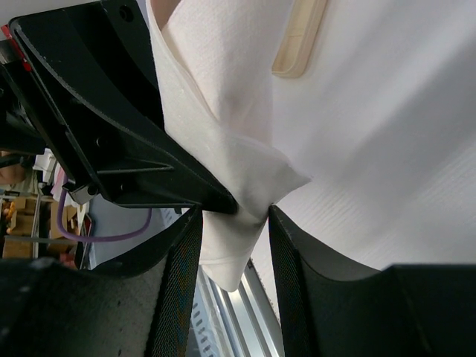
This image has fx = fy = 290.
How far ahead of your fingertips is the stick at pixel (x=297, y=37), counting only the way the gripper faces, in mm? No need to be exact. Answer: 215
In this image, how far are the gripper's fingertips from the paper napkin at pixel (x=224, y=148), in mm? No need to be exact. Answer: 51
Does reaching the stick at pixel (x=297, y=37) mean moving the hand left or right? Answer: right
